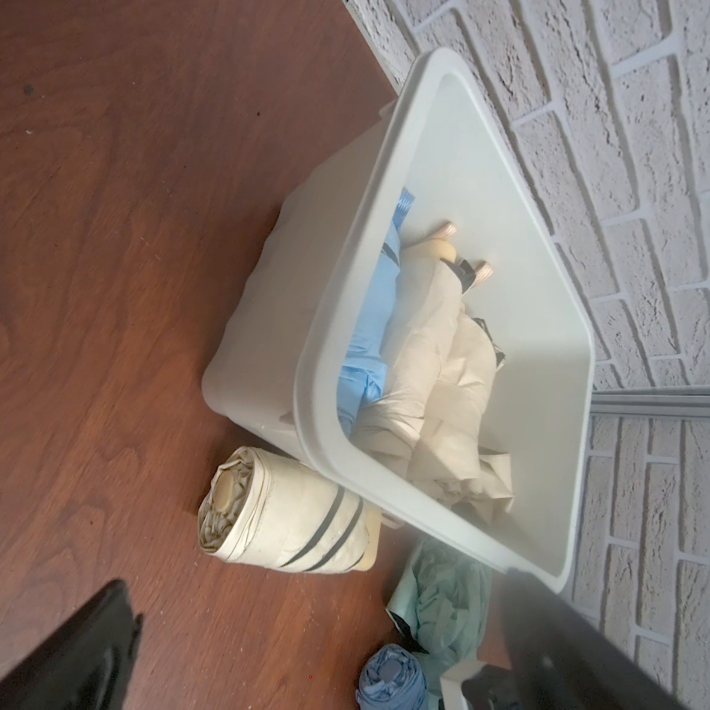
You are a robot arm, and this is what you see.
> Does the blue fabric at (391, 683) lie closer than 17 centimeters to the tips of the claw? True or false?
False
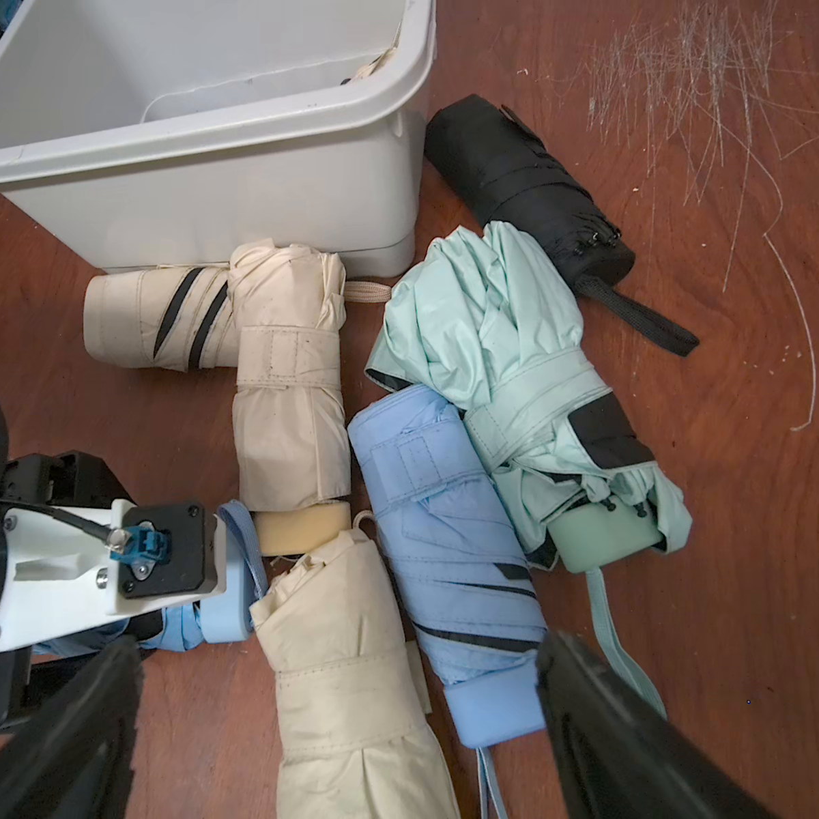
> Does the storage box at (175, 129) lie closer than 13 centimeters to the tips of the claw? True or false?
False
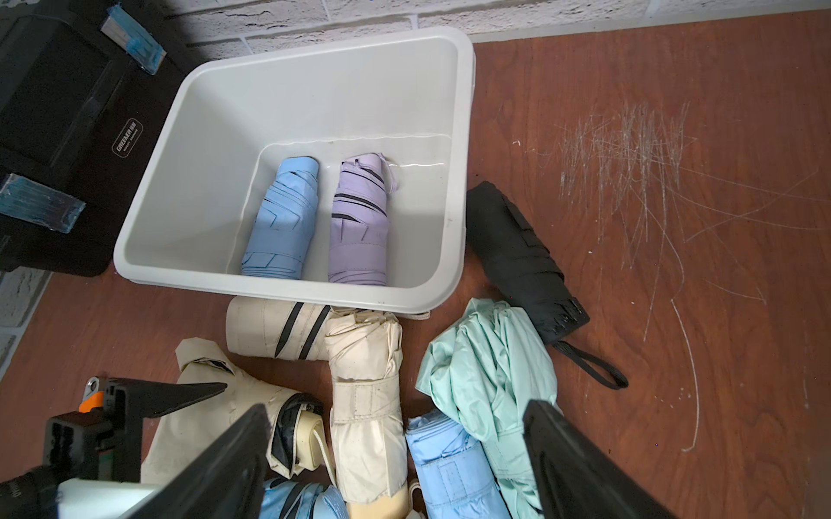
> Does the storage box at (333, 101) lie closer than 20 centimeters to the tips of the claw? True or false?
False
